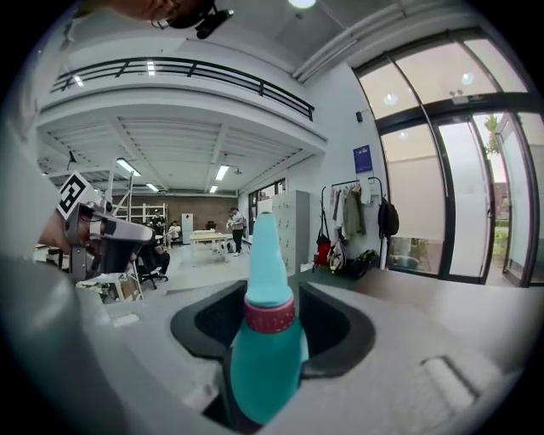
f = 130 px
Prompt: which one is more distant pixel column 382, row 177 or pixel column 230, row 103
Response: pixel column 382, row 177

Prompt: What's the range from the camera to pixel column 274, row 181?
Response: 4.14 meters

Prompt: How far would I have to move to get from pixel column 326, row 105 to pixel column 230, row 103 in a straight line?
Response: 2.13 meters

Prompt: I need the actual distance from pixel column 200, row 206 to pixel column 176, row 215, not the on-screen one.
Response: 1.13 meters

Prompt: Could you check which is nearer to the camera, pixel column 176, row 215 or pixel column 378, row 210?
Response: pixel column 378, row 210

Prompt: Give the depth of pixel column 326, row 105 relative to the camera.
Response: 2.15 meters

